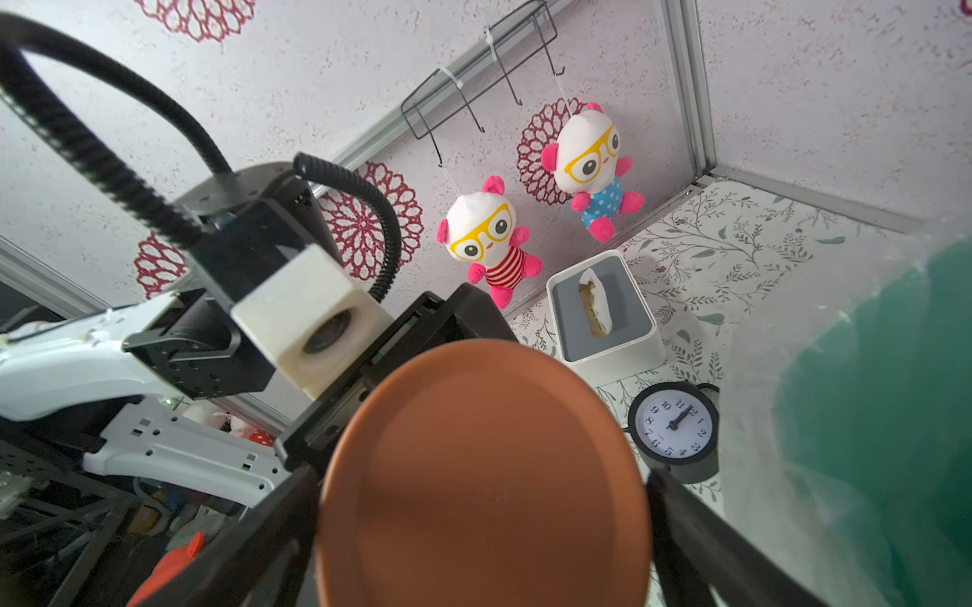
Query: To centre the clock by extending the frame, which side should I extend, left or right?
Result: right
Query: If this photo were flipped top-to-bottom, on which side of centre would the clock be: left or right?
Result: right
